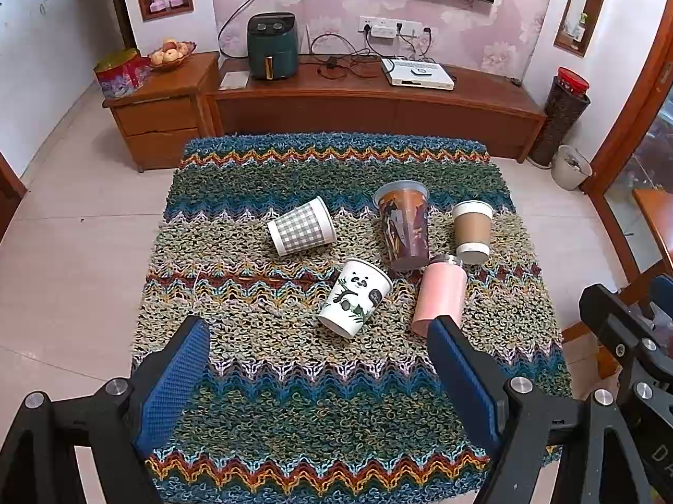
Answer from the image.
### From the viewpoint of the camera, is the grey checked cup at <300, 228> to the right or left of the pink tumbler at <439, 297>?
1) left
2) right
1

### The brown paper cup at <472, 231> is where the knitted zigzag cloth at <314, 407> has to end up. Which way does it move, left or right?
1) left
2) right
2

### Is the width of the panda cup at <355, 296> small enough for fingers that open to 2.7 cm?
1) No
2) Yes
1

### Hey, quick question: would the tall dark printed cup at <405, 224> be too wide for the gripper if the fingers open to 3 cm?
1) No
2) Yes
2

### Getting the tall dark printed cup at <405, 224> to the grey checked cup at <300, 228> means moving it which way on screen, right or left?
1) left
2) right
1

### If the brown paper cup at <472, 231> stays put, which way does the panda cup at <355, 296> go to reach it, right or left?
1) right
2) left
1

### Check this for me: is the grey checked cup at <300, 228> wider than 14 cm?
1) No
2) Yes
1

